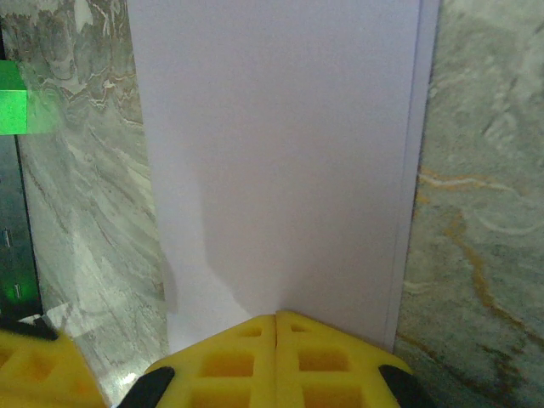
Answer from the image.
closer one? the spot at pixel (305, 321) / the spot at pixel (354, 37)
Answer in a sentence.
Checking the spot at pixel (305, 321) against the spot at pixel (354, 37), the one with less depth is the spot at pixel (354, 37).

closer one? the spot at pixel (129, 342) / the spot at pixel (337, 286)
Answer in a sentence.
Checking the spot at pixel (129, 342) against the spot at pixel (337, 286), the one with less depth is the spot at pixel (337, 286).

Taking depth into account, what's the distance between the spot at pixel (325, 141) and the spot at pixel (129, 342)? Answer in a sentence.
The real-world distance between the spot at pixel (325, 141) and the spot at pixel (129, 342) is approximately 188 mm.

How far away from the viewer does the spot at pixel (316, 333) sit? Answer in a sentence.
The depth of the spot at pixel (316, 333) is 77 mm.

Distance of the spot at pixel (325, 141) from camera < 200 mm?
Yes.

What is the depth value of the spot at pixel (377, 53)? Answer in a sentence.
The distance between the camera and the spot at pixel (377, 53) comes out to 59 mm.

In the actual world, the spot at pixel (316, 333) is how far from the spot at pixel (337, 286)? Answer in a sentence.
Going straight from the spot at pixel (316, 333) to the spot at pixel (337, 286) covers 12 mm.

